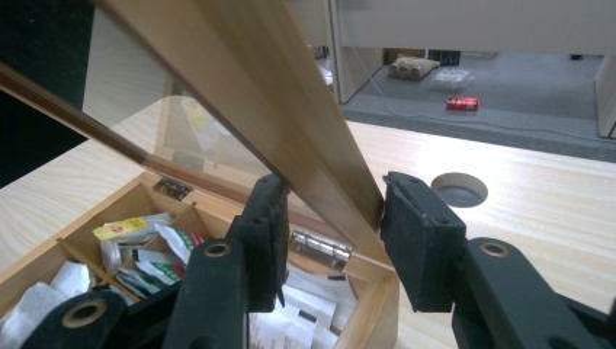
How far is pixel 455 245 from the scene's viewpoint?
0.072 m

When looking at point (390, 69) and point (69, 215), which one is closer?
point (69, 215)

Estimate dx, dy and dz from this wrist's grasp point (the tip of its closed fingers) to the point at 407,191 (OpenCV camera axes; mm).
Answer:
(19, -2, -24)

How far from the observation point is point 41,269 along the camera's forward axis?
215mm

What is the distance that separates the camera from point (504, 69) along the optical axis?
5.821ft

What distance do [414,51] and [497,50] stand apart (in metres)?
0.775

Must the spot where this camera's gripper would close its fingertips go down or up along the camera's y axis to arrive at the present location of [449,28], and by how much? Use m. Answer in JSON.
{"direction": "up", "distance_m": 0.603}

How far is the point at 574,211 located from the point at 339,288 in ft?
0.736

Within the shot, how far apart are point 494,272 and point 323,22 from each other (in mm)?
1651

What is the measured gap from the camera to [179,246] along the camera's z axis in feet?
0.639

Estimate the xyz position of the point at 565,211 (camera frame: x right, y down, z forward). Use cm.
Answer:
(21.5, 3.1, 26.1)

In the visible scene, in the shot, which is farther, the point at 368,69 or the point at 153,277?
the point at 368,69

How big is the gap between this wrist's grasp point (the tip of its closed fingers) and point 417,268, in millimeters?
43

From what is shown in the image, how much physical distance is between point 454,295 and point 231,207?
169 mm

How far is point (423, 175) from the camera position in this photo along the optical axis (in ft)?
1.056

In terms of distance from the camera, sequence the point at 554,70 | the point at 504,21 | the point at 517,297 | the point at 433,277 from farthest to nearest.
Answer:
the point at 554,70
the point at 504,21
the point at 433,277
the point at 517,297

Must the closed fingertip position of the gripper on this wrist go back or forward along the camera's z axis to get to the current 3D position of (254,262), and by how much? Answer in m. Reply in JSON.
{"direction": "back", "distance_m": 0.038}

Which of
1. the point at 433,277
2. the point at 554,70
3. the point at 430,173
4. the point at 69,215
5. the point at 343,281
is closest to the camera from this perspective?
the point at 433,277

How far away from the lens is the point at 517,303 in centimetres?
5.3

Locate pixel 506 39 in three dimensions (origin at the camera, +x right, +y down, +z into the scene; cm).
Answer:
(77.1, -52.1, 121.5)

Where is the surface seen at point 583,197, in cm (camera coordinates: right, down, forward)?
(23.7, 1.9, 26.9)

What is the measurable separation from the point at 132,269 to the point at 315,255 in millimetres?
110

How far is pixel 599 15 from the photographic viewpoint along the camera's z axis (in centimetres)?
106.2

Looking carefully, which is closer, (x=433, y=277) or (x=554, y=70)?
(x=433, y=277)

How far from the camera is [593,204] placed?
26.2 cm

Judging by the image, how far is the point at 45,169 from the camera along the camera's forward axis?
1.492ft

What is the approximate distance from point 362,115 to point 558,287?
4.780 feet
